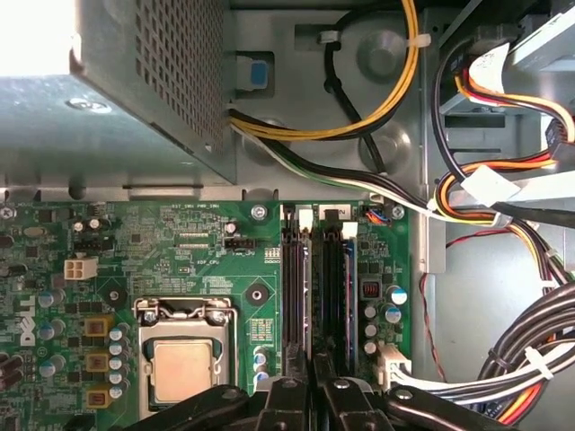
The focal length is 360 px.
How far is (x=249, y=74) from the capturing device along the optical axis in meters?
0.197

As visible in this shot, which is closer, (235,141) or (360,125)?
(360,125)

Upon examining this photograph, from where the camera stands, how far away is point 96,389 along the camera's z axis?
0.594 ft

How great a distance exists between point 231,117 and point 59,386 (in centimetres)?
16.6

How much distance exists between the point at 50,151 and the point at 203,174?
6.0 centimetres

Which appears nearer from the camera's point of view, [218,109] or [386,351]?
[218,109]

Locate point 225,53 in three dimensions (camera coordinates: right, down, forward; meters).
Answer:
(-0.028, -0.077, 0.163)

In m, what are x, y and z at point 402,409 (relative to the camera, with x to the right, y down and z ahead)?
(0.029, 0.048, 0.090)

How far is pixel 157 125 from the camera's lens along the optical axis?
0.076 meters

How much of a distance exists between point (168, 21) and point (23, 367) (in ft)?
0.642

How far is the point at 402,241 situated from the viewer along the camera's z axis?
18.8 centimetres

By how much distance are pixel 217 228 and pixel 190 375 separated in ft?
0.252

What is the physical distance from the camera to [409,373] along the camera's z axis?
6.63 inches

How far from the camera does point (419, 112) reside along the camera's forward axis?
0.196m

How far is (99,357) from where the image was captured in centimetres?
18.0

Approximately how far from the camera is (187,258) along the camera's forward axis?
0.614 ft

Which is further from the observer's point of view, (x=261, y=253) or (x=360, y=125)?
(x=261, y=253)
